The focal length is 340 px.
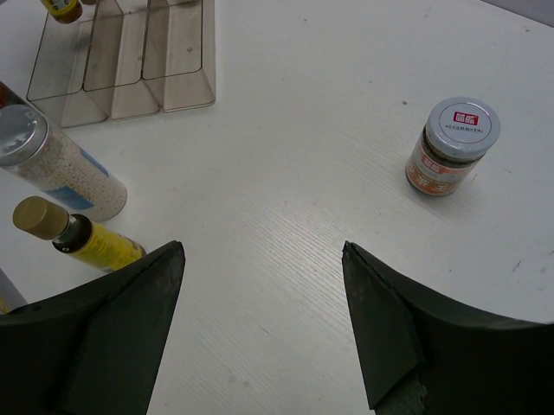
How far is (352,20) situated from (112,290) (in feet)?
1.749

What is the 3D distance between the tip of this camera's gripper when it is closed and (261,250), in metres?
0.231

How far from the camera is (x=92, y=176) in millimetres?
360

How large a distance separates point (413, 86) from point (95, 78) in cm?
46.4

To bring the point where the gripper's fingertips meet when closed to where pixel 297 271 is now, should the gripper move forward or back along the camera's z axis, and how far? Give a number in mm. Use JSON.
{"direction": "forward", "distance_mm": 215}

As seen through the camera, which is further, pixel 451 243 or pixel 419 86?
pixel 419 86

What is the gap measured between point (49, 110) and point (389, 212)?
454 millimetres

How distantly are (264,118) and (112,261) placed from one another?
0.830 ft

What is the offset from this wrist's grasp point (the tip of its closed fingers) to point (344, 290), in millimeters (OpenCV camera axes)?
(76, 64, 202)

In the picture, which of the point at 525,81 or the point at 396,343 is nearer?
the point at 396,343

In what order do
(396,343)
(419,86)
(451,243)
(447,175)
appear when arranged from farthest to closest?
(419,86) > (451,243) > (447,175) > (396,343)

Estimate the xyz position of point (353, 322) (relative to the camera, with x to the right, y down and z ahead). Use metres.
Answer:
(0.029, 0.042, 0.130)

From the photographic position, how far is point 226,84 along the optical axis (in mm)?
479

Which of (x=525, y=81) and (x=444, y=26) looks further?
(x=444, y=26)

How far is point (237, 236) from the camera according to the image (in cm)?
38.8

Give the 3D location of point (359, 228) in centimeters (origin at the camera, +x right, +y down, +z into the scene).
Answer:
(9.1, 1.8, 37.4)

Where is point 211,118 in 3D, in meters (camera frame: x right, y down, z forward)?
(-0.089, -0.127, 0.458)

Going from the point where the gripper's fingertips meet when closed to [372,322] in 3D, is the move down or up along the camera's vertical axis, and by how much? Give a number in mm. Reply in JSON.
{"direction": "down", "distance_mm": 17}

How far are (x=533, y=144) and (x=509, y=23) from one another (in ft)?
0.639

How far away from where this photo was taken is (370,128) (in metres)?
0.422

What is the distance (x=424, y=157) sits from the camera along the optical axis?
33.0 centimetres

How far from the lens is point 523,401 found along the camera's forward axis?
4.6 centimetres

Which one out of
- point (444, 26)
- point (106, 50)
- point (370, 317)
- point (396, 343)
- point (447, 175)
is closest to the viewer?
point (396, 343)

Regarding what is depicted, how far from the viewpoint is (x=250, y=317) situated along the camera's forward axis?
13.84 inches

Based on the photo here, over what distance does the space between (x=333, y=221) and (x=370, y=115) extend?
153 mm

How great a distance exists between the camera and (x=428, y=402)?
0.071 m

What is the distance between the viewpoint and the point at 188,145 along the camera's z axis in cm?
44.6
